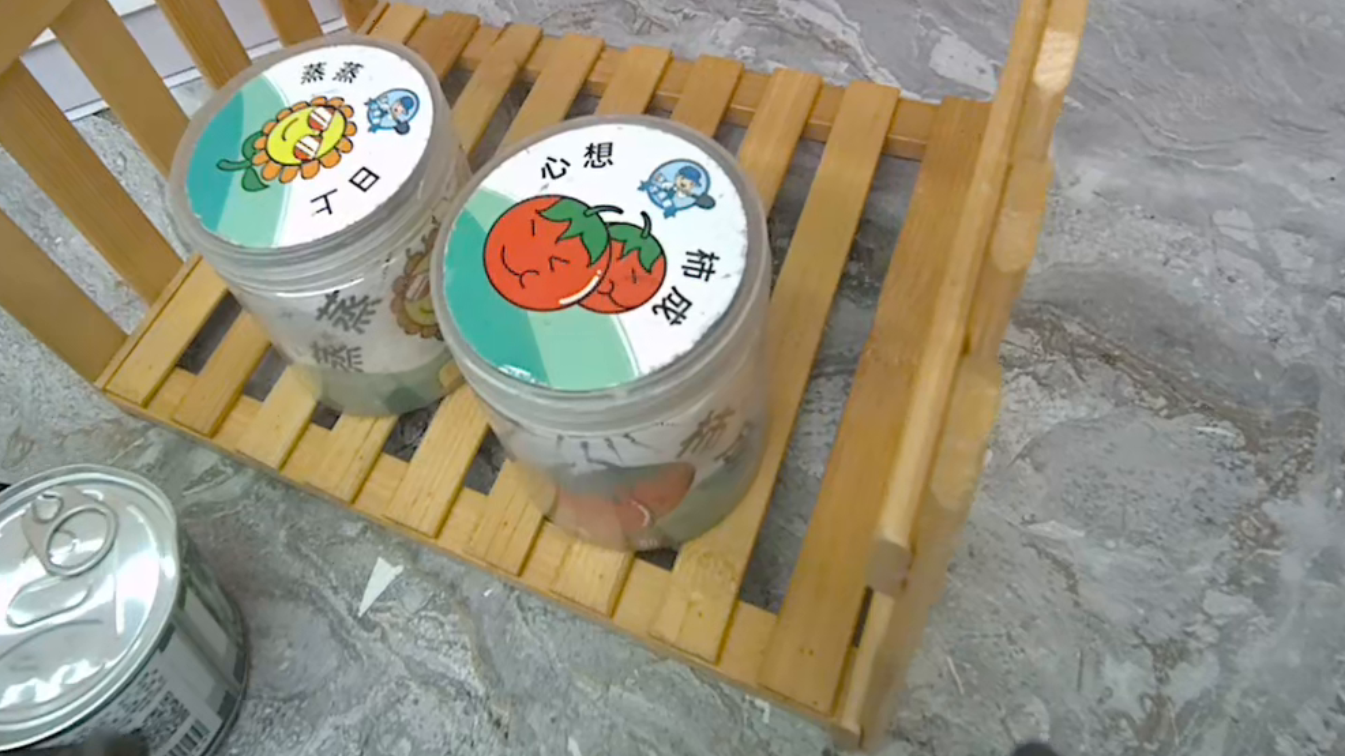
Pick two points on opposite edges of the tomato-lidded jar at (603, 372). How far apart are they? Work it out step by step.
True size: about 11.0 cm
Edges: (603, 119), (603, 544)
Size in the image = 544 - 119 = 425 px
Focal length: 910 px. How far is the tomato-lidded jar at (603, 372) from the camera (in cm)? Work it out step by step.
Distance = focal length * true size / size in the image = 910 * 11.0 / 425 = 23.6 cm
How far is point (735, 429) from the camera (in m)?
0.238
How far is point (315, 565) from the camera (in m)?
0.312
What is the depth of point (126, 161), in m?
0.450
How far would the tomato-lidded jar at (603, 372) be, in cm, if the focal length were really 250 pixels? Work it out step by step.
Distance = focal length * true size / size in the image = 250 * 11.0 / 425 = 6.5 cm
